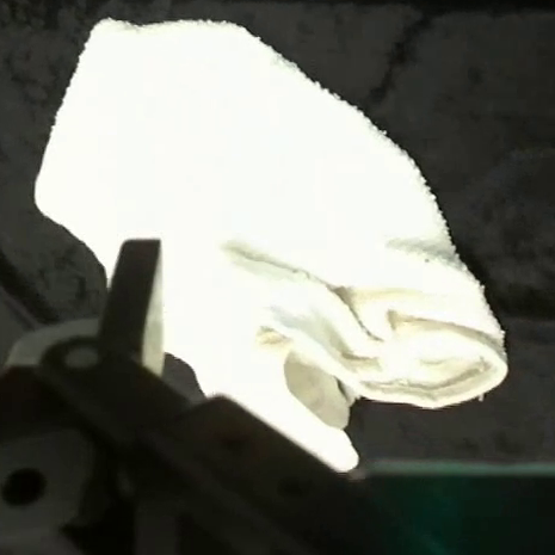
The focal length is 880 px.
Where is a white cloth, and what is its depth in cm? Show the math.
Pixel: (213, 158)
Opposite edges: (91, 34), (423, 406)
Size in the image = sqrt((423 - 91)**2 + (406 - 34)**2) = 499 px
Actual size ~ 23.5 cm
Depth = focal length * actual size / size in the image = 880 * 23.5 / 499 = 41.4 cm
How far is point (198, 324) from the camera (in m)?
0.40
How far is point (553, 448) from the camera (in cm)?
42.1
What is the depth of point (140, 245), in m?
0.15
